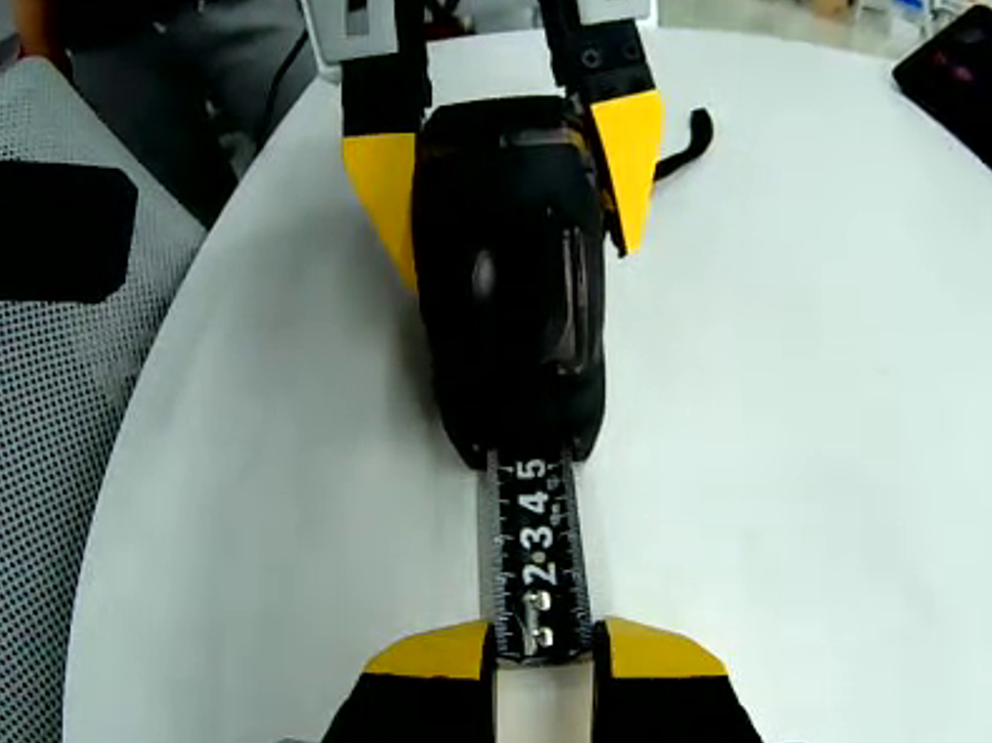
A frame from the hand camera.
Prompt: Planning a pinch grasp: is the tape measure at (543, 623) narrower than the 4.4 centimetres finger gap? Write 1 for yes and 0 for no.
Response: 1

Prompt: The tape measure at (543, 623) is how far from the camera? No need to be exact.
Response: about 11 centimetres

